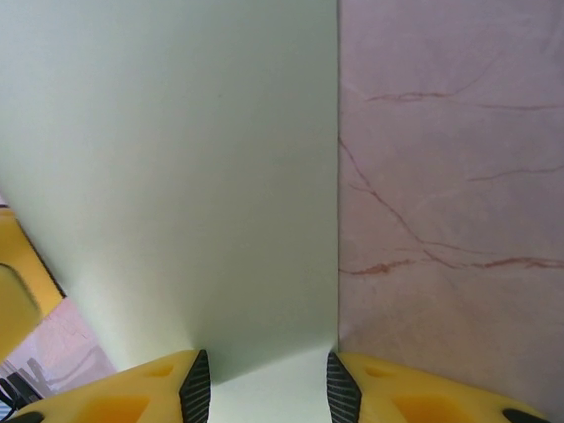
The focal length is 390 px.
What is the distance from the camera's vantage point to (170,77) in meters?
0.08

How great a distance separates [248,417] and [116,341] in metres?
0.06

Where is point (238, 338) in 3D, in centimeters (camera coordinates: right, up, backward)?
(-1.2, -3.4, -10.3)

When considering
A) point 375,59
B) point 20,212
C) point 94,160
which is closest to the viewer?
point 375,59

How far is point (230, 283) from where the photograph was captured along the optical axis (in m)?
0.10

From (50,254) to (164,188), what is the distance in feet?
0.19

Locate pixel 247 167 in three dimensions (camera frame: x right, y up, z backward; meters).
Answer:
(-0.007, 0.009, -0.078)

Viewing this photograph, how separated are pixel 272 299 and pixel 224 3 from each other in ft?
0.20

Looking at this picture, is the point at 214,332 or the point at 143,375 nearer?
the point at 143,375

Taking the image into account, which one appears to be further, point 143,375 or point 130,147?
point 130,147

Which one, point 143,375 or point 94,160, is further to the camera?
point 94,160

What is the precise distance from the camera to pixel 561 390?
62 mm

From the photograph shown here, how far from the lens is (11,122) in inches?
4.25

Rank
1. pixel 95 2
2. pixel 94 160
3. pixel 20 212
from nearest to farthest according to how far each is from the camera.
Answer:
1. pixel 95 2
2. pixel 94 160
3. pixel 20 212

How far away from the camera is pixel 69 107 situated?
0.10m

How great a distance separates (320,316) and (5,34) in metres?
0.10

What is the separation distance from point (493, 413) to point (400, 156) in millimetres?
43

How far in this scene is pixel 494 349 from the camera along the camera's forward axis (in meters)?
0.07

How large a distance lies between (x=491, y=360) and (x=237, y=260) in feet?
0.18

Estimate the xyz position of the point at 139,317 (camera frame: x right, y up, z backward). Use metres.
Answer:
(-0.047, -0.035, -0.125)

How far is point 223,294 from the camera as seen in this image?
0.10 m

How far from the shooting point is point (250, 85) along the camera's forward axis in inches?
2.76

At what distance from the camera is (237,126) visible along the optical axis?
0.07 m
